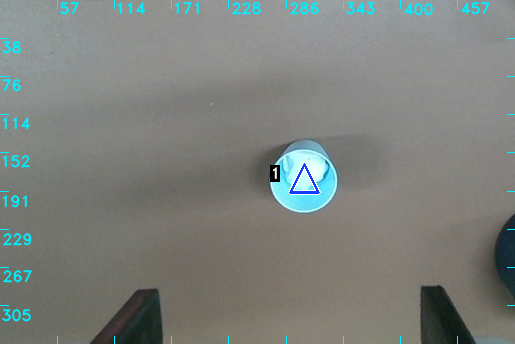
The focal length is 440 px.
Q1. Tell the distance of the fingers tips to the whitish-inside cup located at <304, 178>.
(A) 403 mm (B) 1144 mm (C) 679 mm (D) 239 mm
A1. A

